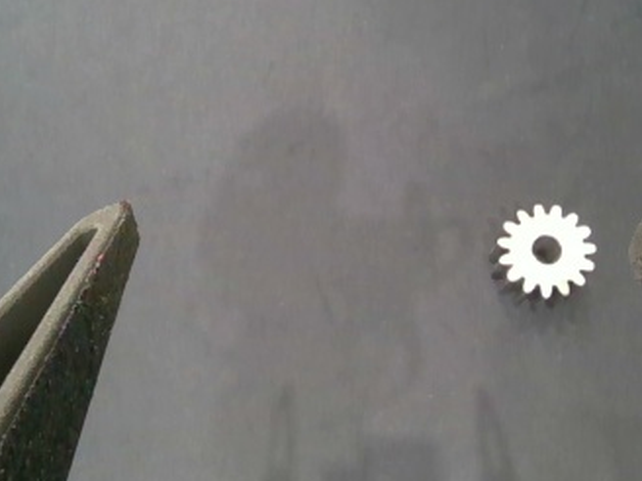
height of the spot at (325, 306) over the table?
0.0 centimeters
